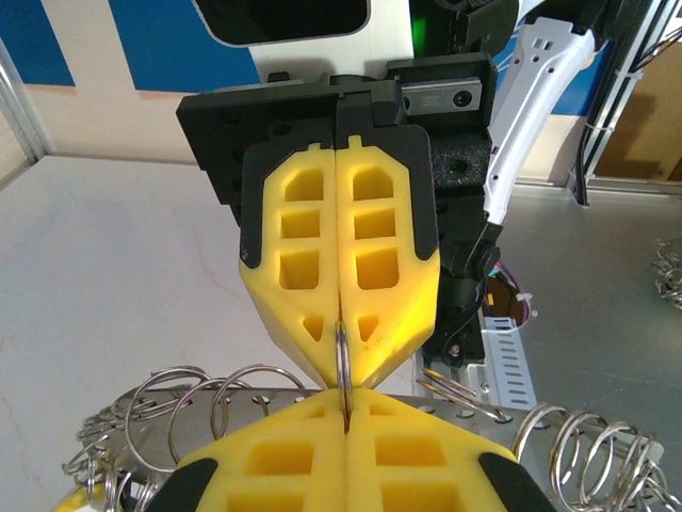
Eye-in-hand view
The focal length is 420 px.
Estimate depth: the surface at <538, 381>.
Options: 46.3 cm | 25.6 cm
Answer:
46.3 cm
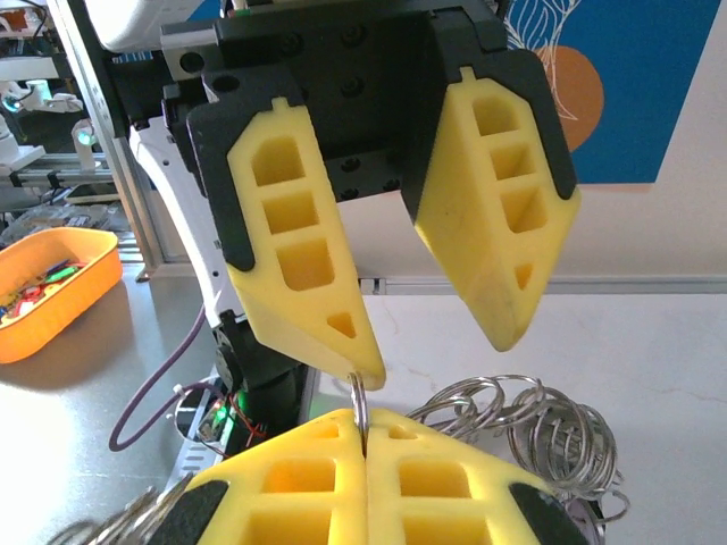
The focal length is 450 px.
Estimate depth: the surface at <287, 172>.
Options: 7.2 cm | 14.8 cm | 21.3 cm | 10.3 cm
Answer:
10.3 cm
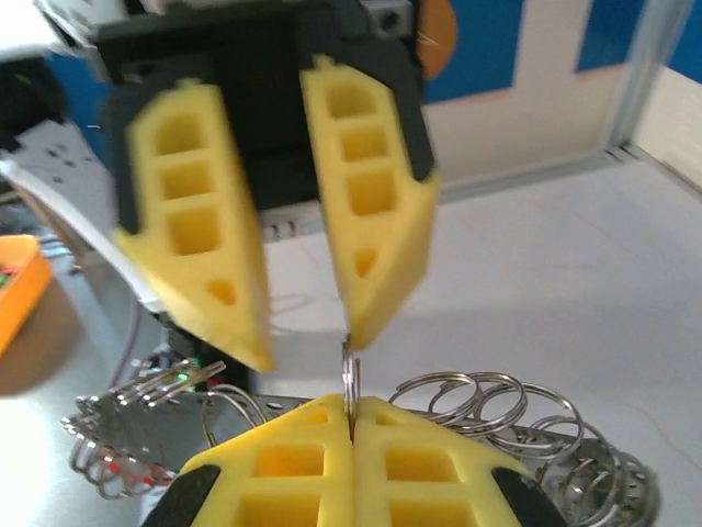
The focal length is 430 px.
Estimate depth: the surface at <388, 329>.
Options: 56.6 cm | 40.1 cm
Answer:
56.6 cm
